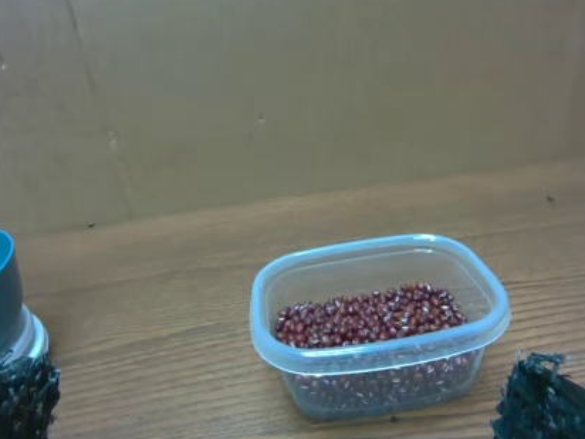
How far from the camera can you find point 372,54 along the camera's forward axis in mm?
560

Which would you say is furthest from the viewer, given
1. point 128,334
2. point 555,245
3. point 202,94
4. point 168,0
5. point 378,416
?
point 202,94

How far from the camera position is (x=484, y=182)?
59.9 cm

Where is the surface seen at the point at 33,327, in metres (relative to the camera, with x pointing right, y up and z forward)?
(-0.218, -0.091, 0.383)

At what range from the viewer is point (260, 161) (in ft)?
2.005

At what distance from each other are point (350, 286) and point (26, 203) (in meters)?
0.478

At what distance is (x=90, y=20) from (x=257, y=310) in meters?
0.415

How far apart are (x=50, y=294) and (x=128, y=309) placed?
106mm

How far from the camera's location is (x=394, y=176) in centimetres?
63.7

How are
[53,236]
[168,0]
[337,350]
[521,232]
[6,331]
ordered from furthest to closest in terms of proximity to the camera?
1. [53,236]
2. [168,0]
3. [521,232]
4. [6,331]
5. [337,350]

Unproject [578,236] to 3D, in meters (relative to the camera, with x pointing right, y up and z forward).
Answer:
(0.286, -0.017, 0.463)

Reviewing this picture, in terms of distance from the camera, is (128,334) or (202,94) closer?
(128,334)

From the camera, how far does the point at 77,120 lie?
0.566 meters

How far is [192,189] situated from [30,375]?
1.797 ft

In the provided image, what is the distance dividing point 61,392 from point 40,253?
27.5cm

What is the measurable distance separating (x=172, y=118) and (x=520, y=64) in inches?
17.46

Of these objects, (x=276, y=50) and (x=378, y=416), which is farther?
(x=276, y=50)

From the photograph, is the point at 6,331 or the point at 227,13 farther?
the point at 227,13

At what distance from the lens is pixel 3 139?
22.42 inches

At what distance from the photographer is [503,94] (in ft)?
1.957

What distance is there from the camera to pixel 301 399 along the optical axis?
290mm

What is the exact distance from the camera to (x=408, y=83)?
1.900 feet

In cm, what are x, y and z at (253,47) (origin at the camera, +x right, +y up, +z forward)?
(-4.7, 20.5, 54.5)
